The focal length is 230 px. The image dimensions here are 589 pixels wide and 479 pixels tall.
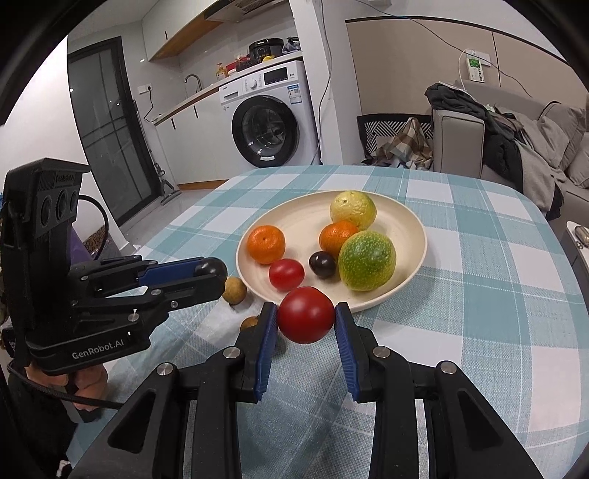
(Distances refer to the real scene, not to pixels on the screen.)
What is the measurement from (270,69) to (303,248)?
1.25 meters

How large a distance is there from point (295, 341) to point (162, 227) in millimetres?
1868

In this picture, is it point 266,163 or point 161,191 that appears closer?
point 266,163

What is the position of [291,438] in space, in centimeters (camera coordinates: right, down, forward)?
(-0.9, 12.1, 11.0)

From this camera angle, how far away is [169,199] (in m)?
2.02

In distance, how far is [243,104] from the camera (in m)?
1.11

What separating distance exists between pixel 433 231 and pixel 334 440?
0.24 m

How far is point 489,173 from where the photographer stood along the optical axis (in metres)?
0.66

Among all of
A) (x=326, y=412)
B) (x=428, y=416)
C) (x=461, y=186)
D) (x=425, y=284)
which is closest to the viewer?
(x=428, y=416)

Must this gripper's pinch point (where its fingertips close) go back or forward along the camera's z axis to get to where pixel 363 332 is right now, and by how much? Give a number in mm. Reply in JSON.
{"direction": "back", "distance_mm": 38}

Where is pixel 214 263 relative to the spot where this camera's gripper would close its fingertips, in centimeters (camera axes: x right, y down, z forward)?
(-7.1, -2.9, 3.6)

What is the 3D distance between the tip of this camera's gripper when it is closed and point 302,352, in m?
0.05

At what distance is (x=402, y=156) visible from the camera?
1315mm

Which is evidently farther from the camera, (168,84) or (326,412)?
(168,84)

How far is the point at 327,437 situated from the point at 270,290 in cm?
13.8

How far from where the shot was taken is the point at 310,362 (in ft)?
0.51

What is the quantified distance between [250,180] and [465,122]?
0.82 m

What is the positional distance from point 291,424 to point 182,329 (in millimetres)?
143

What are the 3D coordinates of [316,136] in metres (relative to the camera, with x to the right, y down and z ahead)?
(0.063, -0.663, 1.154)

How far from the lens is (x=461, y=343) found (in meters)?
0.14

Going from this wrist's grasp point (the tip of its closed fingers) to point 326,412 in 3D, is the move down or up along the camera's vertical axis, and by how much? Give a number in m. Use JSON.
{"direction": "down", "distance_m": 0.069}

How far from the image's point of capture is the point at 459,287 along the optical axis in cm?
17.5

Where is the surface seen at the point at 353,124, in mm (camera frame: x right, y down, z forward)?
(324, -865, 1311)

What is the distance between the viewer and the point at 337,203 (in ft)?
0.78

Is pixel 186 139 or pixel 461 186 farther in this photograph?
pixel 186 139

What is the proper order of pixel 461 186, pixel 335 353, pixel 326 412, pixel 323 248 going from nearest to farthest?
pixel 326 412 → pixel 335 353 → pixel 323 248 → pixel 461 186

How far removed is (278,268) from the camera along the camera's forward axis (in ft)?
0.65
